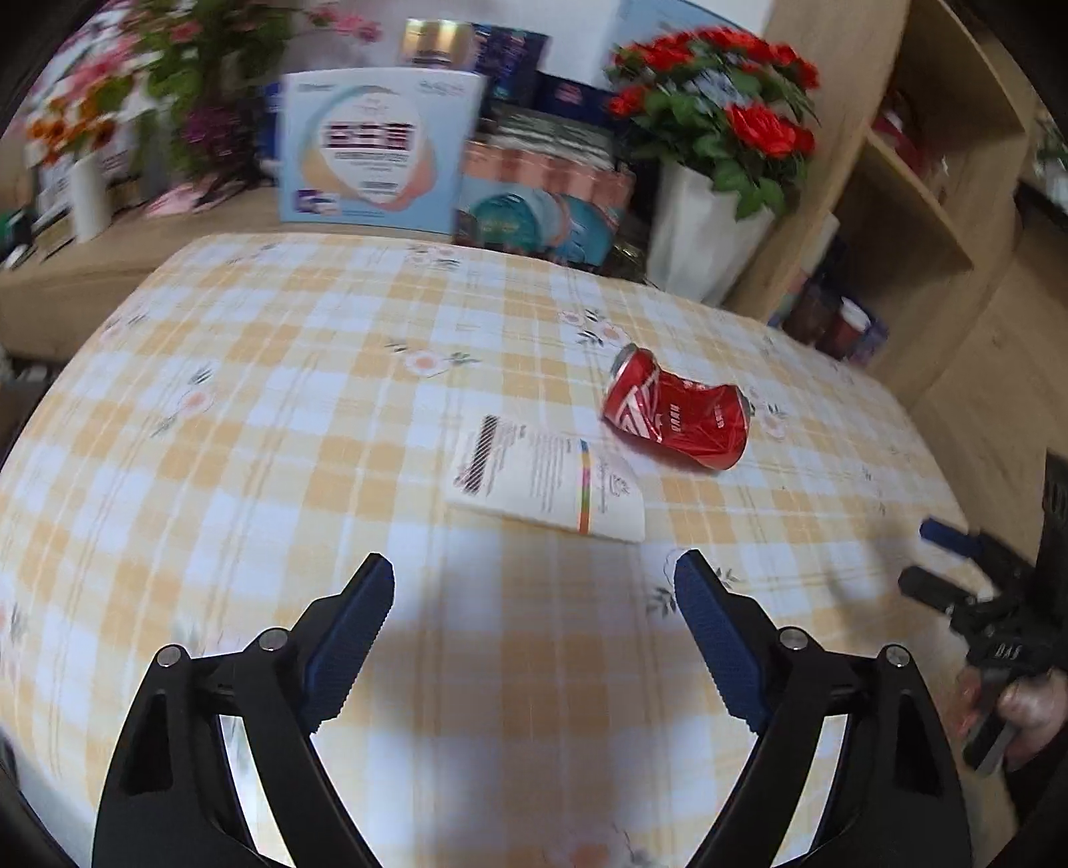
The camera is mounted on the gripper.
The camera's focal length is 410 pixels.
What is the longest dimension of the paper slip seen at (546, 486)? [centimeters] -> 11.0 cm end to end.
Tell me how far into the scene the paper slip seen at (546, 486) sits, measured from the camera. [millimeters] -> It's 222 mm away.
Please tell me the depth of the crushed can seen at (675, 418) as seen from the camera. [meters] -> That's 0.255 m.
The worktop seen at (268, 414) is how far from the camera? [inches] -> It's roughly 8.7 in from the lens.
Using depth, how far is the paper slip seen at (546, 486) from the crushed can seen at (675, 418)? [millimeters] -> It comes to 99 mm.
